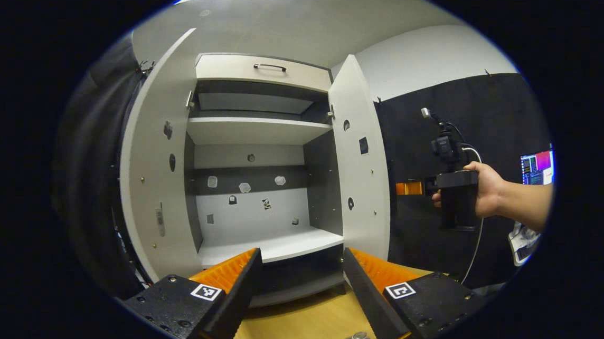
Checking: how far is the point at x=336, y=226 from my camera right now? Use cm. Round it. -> 58 cm
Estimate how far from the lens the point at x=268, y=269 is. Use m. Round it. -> 0.60 m
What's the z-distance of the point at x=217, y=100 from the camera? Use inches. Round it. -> 22 in
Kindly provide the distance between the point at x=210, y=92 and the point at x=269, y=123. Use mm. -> 270 mm
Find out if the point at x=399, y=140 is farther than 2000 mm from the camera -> nope
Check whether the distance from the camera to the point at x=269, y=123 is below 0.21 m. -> nope
